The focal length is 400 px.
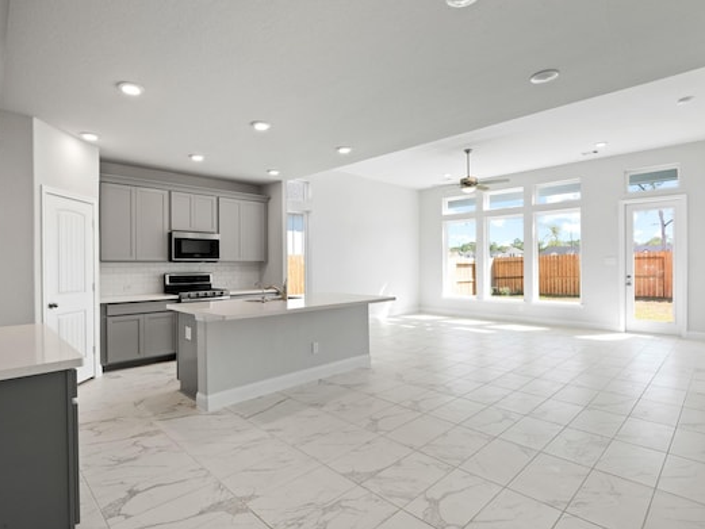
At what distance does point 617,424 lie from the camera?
3176 mm

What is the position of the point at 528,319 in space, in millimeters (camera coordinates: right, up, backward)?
(3544, -1131, -8286)

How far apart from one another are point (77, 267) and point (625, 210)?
329 inches

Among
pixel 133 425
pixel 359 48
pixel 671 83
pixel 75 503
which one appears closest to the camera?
pixel 75 503

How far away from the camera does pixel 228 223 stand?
238 inches

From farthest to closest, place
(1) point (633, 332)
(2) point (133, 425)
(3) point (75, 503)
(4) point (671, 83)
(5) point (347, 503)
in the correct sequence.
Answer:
(1) point (633, 332) > (4) point (671, 83) > (2) point (133, 425) > (5) point (347, 503) > (3) point (75, 503)

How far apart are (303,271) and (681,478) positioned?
5944 mm

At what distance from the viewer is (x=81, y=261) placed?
4117 mm

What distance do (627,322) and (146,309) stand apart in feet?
25.6

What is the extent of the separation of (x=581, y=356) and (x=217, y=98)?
5.29 m

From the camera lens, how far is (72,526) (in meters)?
1.64

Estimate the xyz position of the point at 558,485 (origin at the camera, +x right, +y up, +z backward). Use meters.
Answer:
(1.15, -1.24, -2.30)

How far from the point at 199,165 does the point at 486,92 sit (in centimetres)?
379

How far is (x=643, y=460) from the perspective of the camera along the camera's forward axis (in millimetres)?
2605

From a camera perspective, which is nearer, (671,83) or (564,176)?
(671,83)

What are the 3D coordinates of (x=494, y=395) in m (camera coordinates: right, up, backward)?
(1.32, -1.24, -3.81)

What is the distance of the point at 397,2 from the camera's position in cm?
213

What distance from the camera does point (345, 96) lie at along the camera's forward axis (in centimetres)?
330

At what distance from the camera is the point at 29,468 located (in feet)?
5.05

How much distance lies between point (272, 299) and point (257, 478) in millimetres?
2158

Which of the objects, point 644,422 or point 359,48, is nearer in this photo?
point 359,48

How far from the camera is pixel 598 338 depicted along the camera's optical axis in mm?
6578

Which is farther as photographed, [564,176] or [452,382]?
[564,176]
